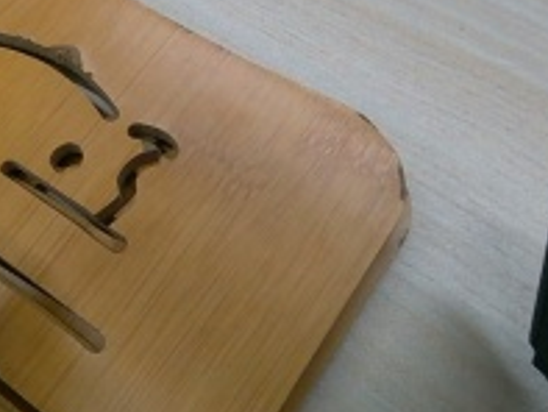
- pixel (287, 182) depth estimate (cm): 10.7
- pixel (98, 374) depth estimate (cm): 9.3
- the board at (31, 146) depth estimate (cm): 11.0
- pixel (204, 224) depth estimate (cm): 10.4
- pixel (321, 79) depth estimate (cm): 13.0
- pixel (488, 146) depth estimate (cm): 12.5
